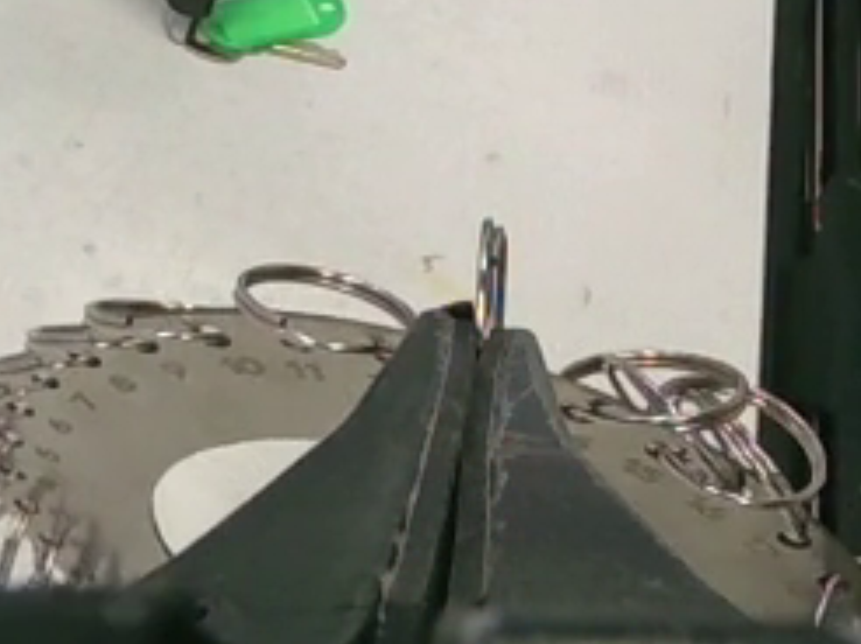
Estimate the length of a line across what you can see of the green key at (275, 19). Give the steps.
Physical size: about 5.1 cm
Edges: (197, 32), (345, 9)
Apparent size = sqrt((345 - 197)^2 + (32 - 9)^2) = 150 px
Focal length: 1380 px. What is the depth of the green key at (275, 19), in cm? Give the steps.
Depth = focal length * physical size / apparent size = 1380 * 5.1 / 150 = 46.9 cm
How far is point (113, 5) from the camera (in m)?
0.461
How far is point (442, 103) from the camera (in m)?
0.464
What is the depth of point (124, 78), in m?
0.445
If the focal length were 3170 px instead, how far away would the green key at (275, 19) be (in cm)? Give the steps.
Depth = focal length * physical size / apparent size = 3170 * 5.1 / 150 = 107.8 cm
